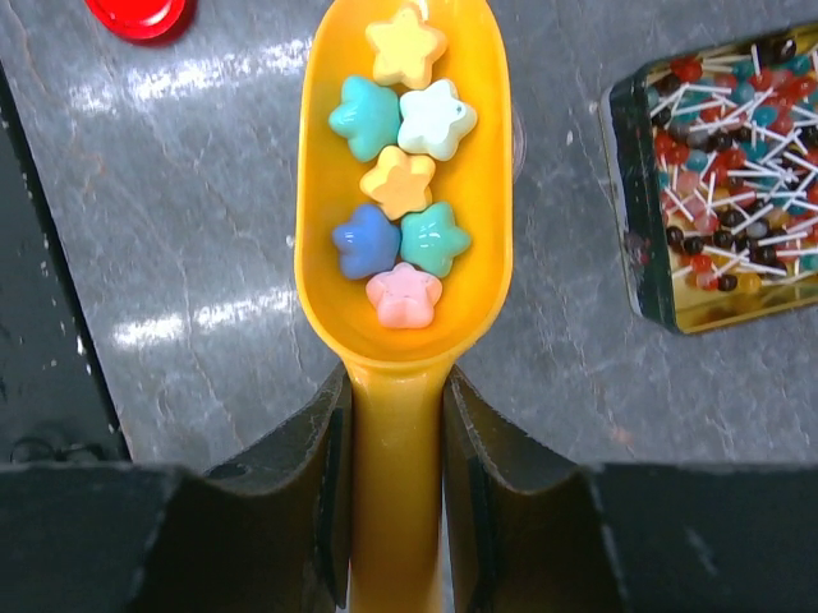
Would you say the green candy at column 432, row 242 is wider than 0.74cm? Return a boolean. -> True
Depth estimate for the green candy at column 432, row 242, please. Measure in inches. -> 5.6in
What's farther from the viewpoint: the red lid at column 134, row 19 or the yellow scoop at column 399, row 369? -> The red lid
